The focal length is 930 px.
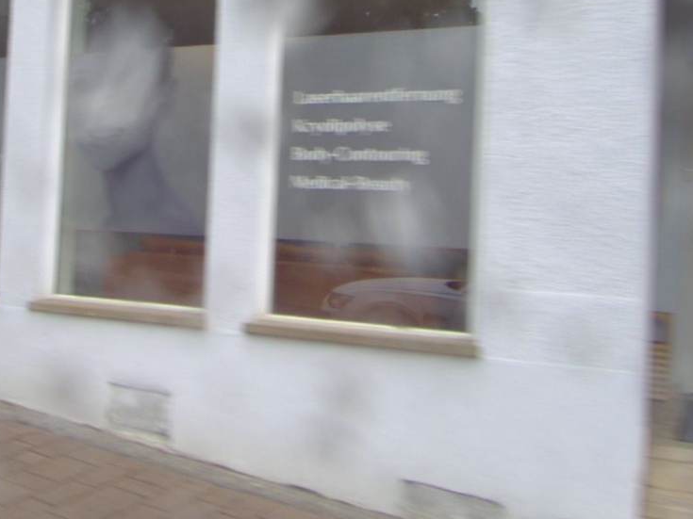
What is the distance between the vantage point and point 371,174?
4.69m

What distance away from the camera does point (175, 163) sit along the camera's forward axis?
201 inches

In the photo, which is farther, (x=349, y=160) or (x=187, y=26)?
(x=187, y=26)

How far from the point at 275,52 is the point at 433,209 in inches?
46.3

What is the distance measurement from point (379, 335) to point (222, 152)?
1.25 meters

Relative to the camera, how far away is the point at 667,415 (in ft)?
18.7

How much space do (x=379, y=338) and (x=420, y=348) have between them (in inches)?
8.4

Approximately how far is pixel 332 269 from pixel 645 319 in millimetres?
1674

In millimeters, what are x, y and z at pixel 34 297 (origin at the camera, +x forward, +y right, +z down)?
(5259, -1828, 222)

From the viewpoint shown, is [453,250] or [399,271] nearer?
[453,250]

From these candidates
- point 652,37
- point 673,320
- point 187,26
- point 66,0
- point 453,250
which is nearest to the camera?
point 652,37

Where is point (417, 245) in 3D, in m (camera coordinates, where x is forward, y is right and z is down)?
(4.65, 0.32, -0.07)

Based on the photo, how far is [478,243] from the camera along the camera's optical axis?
4.52 m

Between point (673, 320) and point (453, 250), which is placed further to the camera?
point (673, 320)

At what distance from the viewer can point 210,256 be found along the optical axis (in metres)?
5.01

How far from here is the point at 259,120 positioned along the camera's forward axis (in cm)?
484

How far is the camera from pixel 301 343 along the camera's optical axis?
4.71 meters

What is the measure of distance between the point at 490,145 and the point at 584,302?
2.61ft

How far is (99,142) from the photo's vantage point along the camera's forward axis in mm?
5301

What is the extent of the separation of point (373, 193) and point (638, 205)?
3.91 ft

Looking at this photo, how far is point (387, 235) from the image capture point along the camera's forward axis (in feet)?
15.5

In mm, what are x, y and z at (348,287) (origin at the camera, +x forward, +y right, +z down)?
(5236, -8, 148)

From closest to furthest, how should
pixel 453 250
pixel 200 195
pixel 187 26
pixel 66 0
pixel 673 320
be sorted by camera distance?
pixel 453 250 < pixel 200 195 < pixel 66 0 < pixel 673 320 < pixel 187 26
